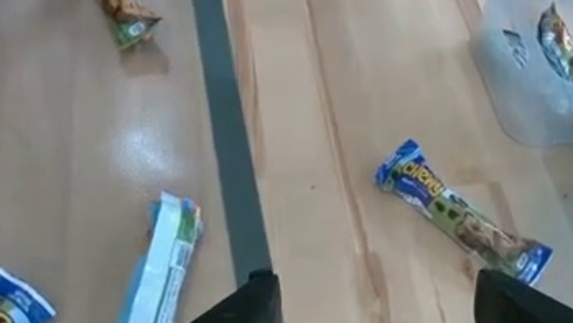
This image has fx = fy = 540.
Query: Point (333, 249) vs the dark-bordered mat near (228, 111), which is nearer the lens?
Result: Point (333, 249).
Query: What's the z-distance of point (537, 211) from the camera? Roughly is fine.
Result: 39 cm.
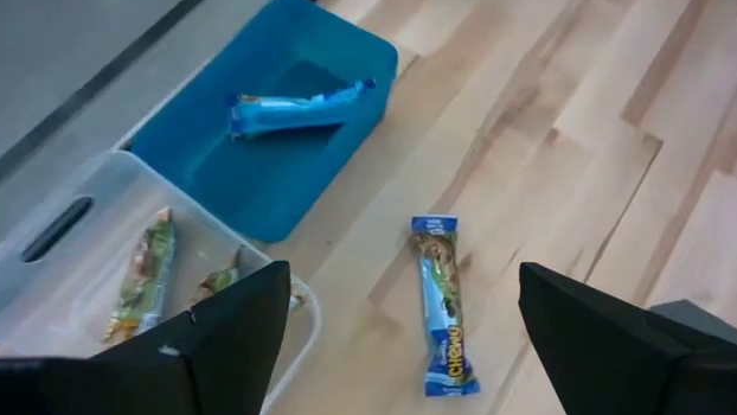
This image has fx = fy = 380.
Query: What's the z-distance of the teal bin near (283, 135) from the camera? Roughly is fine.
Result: 35 cm.
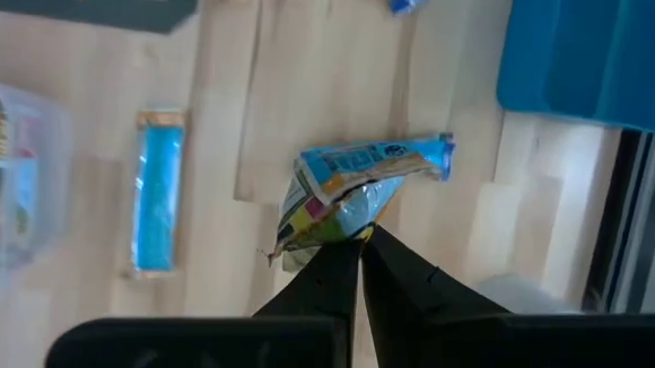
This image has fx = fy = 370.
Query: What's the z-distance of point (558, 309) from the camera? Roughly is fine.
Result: 30 cm.
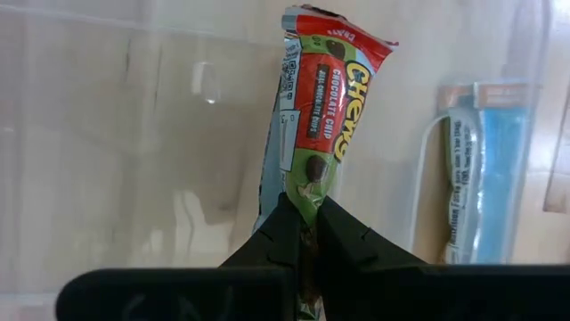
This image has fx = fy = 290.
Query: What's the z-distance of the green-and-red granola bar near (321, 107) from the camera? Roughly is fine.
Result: 9 cm.
